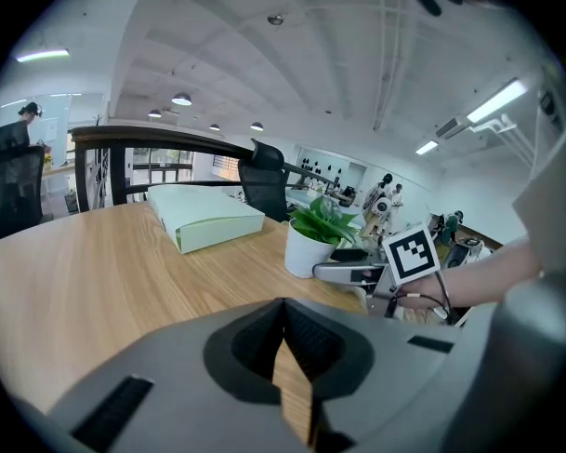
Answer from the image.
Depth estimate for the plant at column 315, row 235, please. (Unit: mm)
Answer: Approximately 254 millimetres
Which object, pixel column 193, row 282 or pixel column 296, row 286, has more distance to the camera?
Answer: Pixel column 296, row 286
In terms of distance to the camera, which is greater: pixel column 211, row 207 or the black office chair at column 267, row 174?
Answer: The black office chair at column 267, row 174
